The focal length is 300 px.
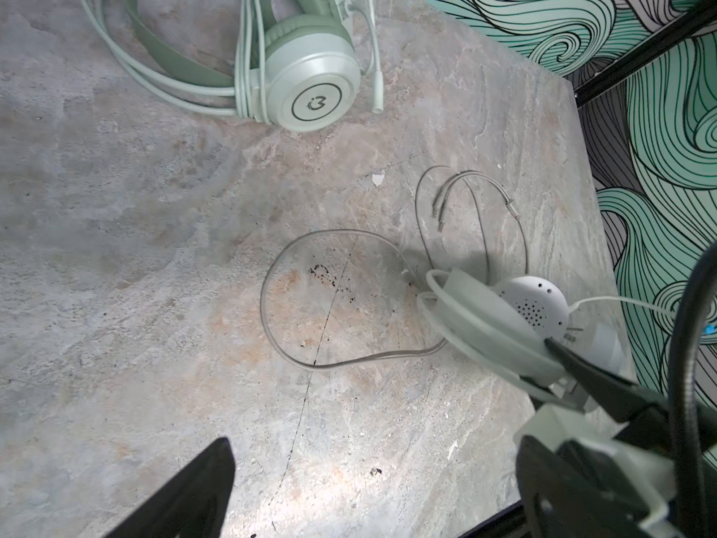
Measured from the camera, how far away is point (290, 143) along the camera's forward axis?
1.105 feet

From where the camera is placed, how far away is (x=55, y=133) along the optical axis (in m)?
0.250

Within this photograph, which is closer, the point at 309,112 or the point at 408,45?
the point at 309,112

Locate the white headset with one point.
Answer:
(500, 313)

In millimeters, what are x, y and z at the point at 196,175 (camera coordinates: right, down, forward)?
(-148, -80, 289)

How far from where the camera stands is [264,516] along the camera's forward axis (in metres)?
0.255

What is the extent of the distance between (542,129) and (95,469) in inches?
30.18

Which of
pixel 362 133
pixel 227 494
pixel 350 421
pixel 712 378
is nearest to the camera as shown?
pixel 227 494

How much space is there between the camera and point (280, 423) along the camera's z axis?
27.5 centimetres

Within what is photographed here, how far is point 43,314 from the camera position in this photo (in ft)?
0.738

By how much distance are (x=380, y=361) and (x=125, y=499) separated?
228 millimetres

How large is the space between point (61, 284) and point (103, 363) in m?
0.062

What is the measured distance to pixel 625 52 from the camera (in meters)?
0.629

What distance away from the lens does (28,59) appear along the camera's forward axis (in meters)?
0.253

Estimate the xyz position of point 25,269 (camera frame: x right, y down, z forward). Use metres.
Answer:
(-0.235, 0.000, 0.226)

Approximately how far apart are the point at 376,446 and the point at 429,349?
0.385 feet

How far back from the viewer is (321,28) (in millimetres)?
259

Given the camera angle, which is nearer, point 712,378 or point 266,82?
point 266,82
